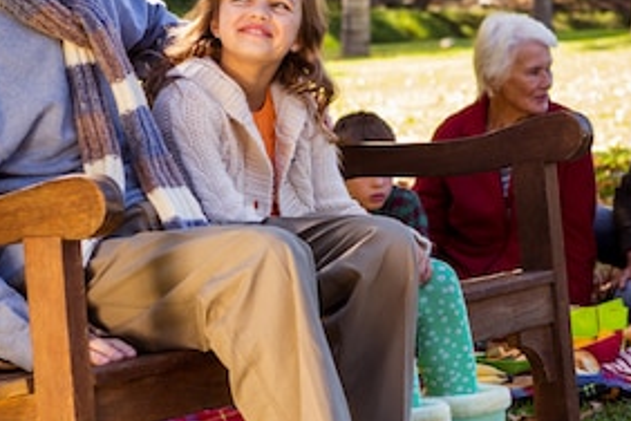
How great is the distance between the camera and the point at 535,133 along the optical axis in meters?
4.28

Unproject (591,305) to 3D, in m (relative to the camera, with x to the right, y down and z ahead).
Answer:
(0.96, 0.33, 6.36)

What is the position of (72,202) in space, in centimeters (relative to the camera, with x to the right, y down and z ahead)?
(-38, -1, 292)

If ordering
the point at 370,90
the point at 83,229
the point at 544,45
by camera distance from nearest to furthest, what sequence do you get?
the point at 83,229 < the point at 544,45 < the point at 370,90

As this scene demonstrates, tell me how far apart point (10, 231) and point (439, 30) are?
1107 inches

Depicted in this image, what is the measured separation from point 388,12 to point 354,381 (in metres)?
28.5

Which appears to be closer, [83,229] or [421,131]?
[83,229]

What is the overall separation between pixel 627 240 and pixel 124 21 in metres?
3.19

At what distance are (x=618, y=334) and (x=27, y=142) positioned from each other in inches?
110

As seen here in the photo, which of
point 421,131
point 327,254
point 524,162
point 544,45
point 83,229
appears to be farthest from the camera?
point 421,131

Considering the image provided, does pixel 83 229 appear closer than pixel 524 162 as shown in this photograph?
Yes

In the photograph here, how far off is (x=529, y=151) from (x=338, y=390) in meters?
1.29

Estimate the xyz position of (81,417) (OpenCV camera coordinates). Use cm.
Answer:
(-38, 34, 302)

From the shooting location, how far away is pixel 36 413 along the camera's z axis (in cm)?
305

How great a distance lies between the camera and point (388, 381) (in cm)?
340

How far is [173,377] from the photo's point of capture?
3.27 m

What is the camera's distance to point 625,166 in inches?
434

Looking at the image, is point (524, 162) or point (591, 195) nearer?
point (524, 162)

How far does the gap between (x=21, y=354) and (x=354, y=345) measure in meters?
0.62

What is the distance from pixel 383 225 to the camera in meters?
3.49

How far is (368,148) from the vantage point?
4471 millimetres

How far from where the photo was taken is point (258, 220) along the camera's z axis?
12.3 ft

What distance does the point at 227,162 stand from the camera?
386cm
